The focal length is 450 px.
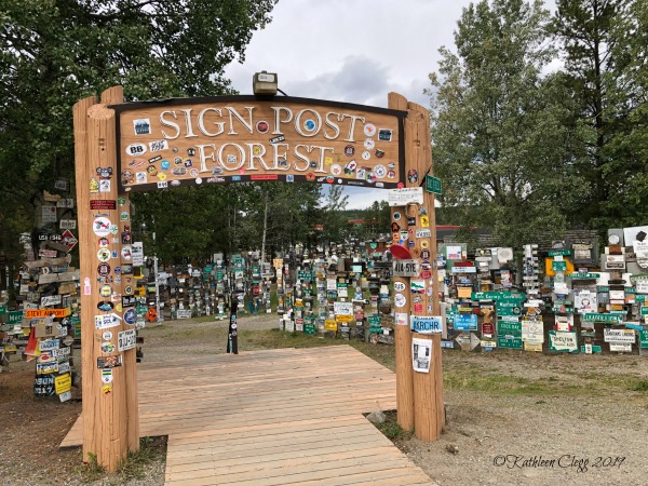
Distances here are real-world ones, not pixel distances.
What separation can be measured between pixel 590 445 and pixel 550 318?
35.5 ft

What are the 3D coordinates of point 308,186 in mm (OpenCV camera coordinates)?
(-1199, -4343, 34781)

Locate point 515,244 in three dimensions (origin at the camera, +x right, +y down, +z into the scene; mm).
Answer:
(6514, 55, 15430)

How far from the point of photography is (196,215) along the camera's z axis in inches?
728

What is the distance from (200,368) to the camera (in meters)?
8.27

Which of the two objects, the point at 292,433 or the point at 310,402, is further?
the point at 310,402

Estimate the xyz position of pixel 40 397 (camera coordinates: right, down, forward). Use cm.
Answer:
(-465, 254, 745)

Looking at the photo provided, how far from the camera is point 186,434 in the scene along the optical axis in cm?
526

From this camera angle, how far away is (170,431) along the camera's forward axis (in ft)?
17.6

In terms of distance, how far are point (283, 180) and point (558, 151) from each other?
13.6m

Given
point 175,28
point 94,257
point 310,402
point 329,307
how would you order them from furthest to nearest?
1. point 329,307
2. point 175,28
3. point 310,402
4. point 94,257

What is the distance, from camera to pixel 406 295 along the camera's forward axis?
527 cm

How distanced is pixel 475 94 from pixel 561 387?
11.1 metres

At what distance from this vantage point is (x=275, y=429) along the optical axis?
536 cm

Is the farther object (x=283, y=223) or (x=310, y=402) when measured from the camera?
(x=283, y=223)

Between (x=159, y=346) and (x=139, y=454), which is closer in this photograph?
(x=139, y=454)

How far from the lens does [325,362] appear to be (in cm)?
847

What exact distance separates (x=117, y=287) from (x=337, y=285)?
8.43 m

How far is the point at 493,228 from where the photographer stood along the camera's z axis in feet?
53.7

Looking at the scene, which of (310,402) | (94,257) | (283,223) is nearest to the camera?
(94,257)

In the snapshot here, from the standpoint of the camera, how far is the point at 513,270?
14.5 meters

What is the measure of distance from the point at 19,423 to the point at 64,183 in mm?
4101

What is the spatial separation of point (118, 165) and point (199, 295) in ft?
55.1
